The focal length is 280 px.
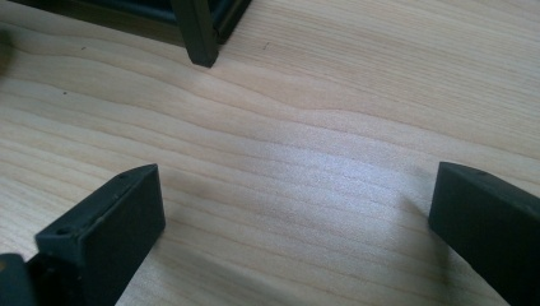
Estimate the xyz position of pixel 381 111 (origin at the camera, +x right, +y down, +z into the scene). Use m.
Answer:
(0.048, -0.018, 0.117)

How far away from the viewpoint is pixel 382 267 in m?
0.090

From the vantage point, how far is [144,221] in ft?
0.232

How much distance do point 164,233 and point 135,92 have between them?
0.214 feet

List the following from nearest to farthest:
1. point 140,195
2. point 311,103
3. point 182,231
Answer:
point 140,195
point 182,231
point 311,103

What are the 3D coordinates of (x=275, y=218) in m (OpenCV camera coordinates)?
(0.002, 0.023, 0.097)

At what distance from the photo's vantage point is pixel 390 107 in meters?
0.118

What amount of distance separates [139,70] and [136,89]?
0.037 ft

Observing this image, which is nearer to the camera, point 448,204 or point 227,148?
point 448,204

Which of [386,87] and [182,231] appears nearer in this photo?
[182,231]

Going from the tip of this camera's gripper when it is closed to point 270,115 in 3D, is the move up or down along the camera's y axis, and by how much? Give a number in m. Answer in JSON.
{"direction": "up", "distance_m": 0.024}

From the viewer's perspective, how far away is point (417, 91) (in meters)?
0.121

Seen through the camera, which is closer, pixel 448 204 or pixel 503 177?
pixel 448 204

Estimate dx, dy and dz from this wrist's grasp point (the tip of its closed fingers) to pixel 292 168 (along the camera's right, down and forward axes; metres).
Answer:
(0.000, -0.003, -0.007)

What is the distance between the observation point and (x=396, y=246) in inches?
3.66

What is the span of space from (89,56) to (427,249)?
16.5cm

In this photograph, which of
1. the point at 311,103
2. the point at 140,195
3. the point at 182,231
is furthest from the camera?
the point at 311,103

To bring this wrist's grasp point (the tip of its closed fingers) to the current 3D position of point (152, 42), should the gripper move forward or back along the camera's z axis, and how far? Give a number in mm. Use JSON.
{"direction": "forward", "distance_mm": 23}

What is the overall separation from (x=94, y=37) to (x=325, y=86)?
4.60 inches

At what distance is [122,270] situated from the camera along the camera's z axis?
6.2cm

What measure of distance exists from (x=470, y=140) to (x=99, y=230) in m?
0.129

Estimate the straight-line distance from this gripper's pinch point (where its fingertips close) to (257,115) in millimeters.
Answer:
28

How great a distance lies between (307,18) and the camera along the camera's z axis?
0.143 meters

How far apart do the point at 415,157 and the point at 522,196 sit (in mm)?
46

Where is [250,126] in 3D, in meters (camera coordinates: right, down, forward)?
(-0.008, -0.011, 0.114)

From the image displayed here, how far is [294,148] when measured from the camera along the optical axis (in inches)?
4.29

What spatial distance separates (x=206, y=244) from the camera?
93 millimetres
